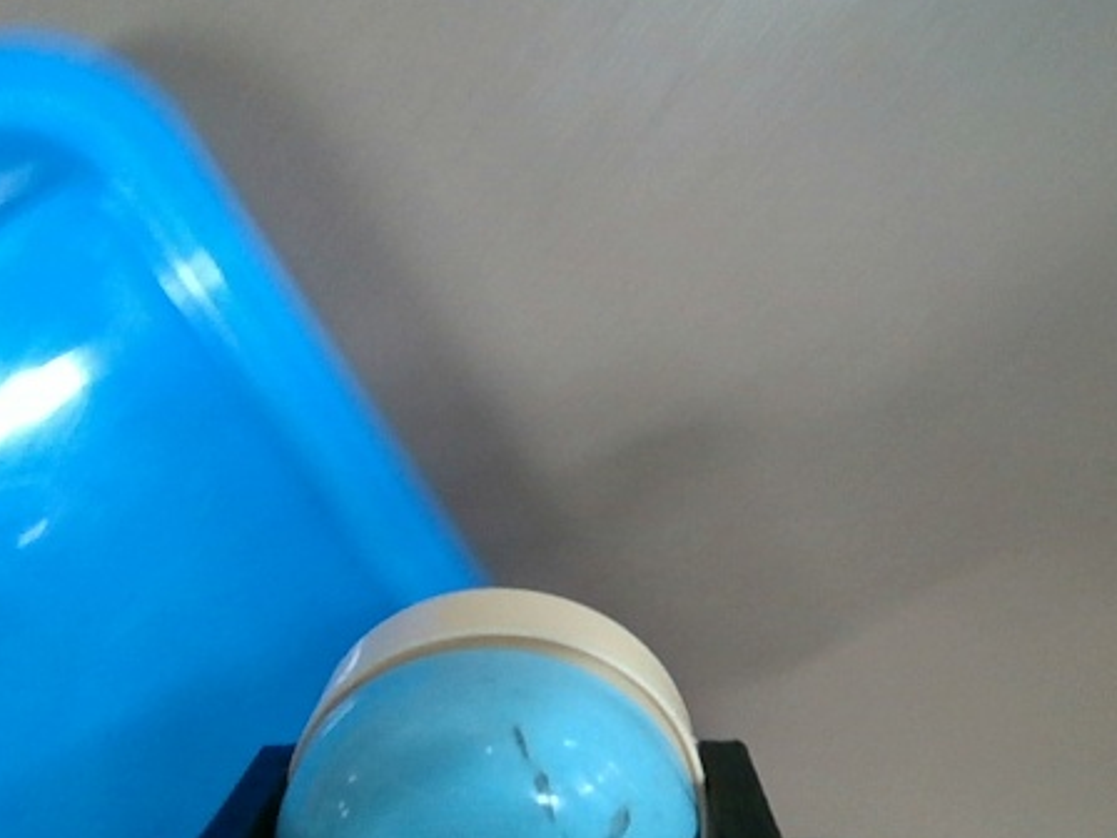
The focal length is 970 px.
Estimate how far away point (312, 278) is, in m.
0.211
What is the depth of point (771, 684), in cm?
23.5
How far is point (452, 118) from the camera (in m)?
0.206
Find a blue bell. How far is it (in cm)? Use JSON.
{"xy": [497, 826], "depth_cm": 11.2}
